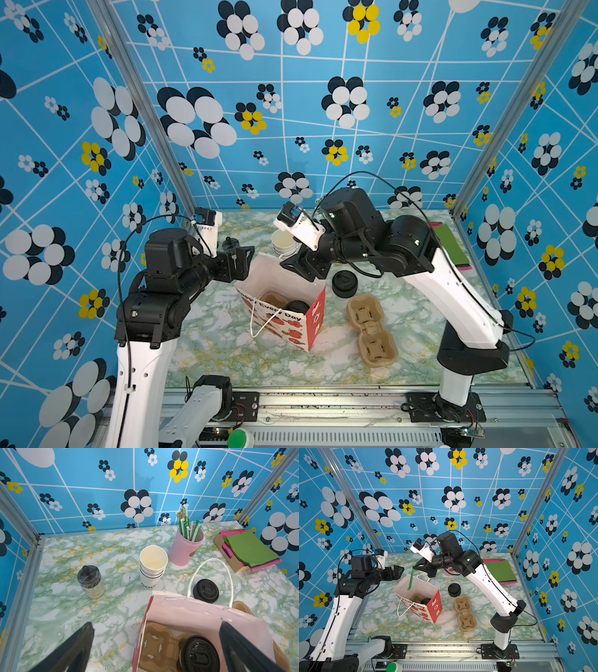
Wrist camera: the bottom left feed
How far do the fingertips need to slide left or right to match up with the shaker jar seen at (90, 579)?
18.8 centimetres to the left
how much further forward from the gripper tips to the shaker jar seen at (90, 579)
~24.7 centimetres
